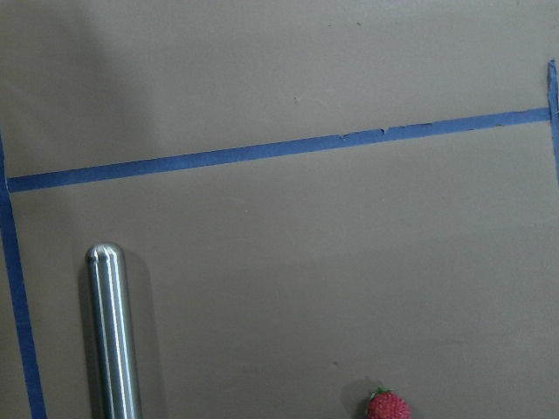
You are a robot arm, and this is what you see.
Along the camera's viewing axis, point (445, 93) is 296 millimetres out.
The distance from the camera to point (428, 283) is 296 millimetres.
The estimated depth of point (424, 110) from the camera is 295 millimetres.
